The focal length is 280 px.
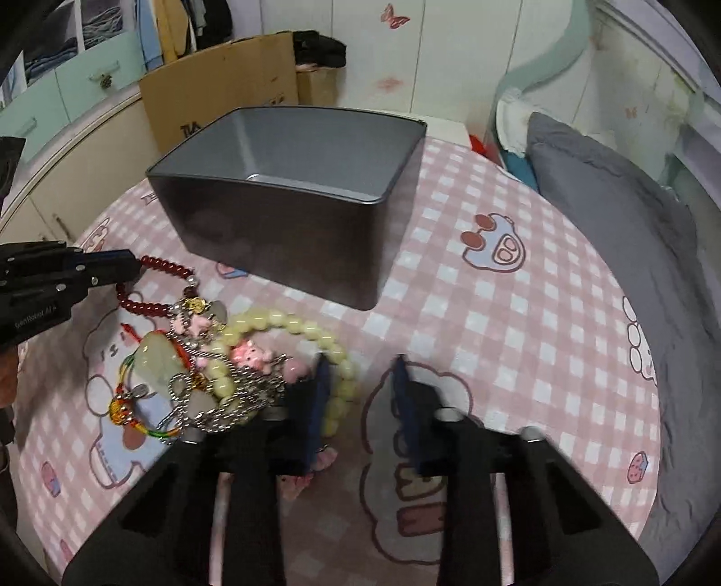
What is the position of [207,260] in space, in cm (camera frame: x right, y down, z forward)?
(-9.9, -2.2, 16.3)

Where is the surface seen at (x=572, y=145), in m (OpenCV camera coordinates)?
(0.797, -0.556, 0.700)

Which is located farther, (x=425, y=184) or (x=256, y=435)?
(x=425, y=184)

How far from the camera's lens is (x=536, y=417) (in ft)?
0.36

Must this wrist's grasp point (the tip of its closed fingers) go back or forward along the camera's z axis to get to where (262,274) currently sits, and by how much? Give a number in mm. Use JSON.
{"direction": "forward", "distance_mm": 22}

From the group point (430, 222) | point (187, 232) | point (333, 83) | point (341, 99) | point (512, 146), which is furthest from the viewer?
point (341, 99)

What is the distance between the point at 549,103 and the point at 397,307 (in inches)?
54.70

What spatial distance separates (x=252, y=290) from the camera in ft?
0.49

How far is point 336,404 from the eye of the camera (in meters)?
0.11

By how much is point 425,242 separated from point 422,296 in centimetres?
4.1

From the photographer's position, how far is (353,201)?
90 millimetres

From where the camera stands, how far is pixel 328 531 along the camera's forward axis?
83mm

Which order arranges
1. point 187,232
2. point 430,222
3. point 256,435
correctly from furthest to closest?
point 430,222, point 187,232, point 256,435

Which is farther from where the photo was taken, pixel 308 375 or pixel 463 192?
pixel 463 192

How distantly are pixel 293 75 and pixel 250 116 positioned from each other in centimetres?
84.3

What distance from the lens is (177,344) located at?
0.12 meters

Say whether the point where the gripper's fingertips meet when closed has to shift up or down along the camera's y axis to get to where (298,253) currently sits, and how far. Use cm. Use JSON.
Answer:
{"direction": "up", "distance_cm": 5.5}

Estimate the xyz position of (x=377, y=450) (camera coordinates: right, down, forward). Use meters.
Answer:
(0.008, 0.066, 0.105)

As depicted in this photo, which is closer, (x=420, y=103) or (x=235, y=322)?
(x=235, y=322)

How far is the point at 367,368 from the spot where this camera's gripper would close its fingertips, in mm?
5

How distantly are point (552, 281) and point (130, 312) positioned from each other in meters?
0.28

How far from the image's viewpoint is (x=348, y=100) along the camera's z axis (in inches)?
43.75

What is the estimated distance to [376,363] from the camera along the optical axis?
12.8cm

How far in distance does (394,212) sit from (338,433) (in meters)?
0.10

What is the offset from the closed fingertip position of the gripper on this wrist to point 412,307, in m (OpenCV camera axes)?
(0.027, -0.030, 0.016)

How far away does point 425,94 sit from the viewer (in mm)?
1012

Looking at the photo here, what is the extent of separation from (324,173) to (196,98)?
2.388 ft
